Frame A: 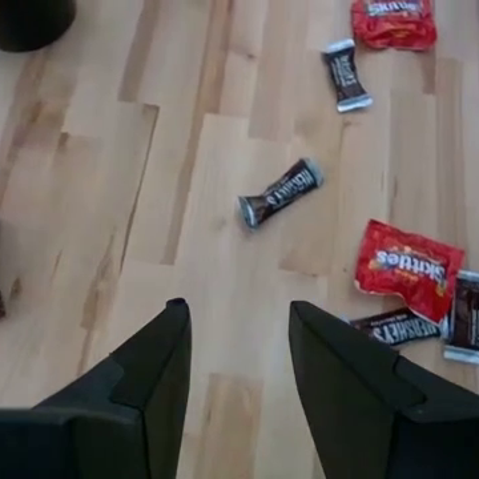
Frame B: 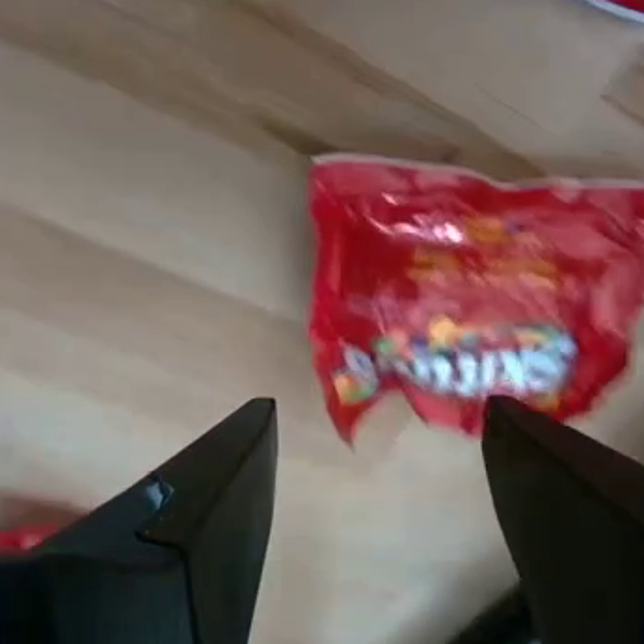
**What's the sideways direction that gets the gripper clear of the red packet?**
left

